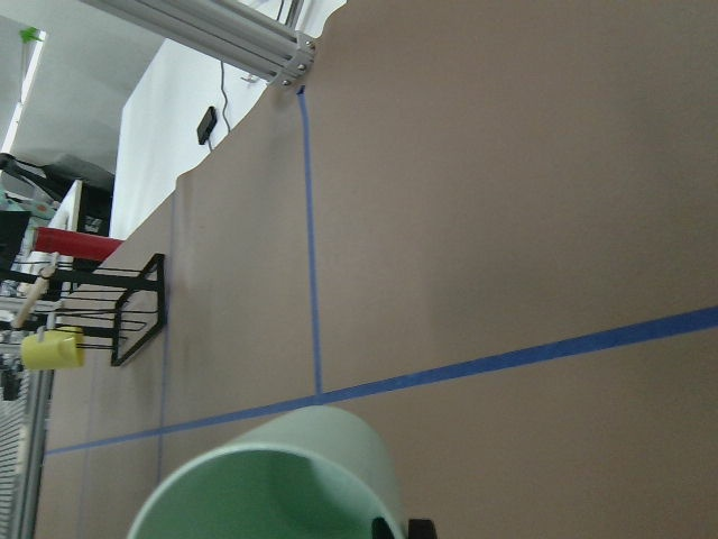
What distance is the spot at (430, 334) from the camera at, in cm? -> Its depth is about 40.4 centimetres.
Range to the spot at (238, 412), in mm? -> That's 613 millimetres.
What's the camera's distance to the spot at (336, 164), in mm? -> I'd estimate 536 millimetres.
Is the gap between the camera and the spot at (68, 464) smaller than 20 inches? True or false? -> False.
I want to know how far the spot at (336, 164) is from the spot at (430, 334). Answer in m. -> That's roughly 0.221 metres.
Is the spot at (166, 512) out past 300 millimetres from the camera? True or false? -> False.
